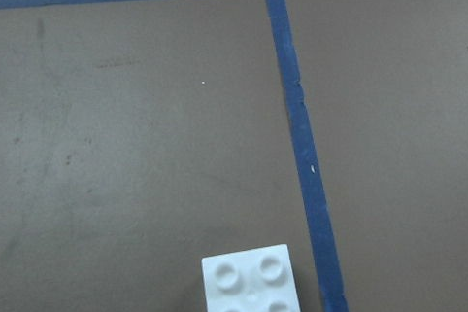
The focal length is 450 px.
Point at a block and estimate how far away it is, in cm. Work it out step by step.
Position in the image: (252, 302)
Edge pixels: (207, 306), (295, 289)
Size in the image = √((295 - 207)² + (306 - 289)²) = 90 px
Real size ≈ 3.1 cm
Distance from the camera = focal length × real size / size in the image = 450 × 3.1 / 90 = 15.5 cm
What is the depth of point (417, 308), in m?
0.179
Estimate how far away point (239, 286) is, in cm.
15.9
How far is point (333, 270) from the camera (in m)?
0.183
